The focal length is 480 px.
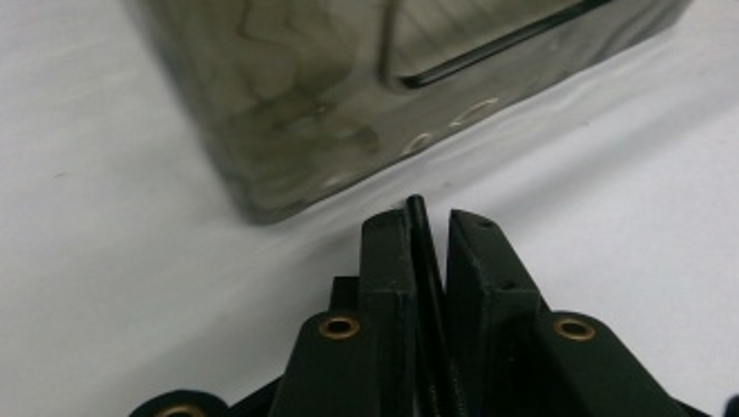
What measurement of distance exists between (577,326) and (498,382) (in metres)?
0.015

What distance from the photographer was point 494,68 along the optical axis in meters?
0.110

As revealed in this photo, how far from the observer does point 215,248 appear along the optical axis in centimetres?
11.5

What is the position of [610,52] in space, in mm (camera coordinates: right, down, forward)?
(71, -46, 141)

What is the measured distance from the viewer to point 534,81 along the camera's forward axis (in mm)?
128

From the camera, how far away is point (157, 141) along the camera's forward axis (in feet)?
0.418

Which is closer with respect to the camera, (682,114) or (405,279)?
(405,279)

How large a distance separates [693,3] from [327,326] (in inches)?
6.52

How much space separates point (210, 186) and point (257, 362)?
4.6 centimetres

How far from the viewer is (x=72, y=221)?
117 millimetres

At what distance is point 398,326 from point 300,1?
4.9cm

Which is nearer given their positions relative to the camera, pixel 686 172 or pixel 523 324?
pixel 523 324

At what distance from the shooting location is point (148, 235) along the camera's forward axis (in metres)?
0.116

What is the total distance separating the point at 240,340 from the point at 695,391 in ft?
0.331

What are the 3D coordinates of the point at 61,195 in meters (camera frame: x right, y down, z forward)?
(-0.076, -0.003, 0.120)

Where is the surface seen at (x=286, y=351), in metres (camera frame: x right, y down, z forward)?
(-0.018, 0.031, 0.105)

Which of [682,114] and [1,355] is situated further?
[682,114]

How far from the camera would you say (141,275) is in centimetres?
11.2

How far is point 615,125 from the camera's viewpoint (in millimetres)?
134

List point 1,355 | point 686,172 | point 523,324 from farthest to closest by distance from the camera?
point 686,172 → point 1,355 → point 523,324

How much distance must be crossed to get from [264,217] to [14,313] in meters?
0.058

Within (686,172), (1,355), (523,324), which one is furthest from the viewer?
(686,172)

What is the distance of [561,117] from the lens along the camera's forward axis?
0.135 meters
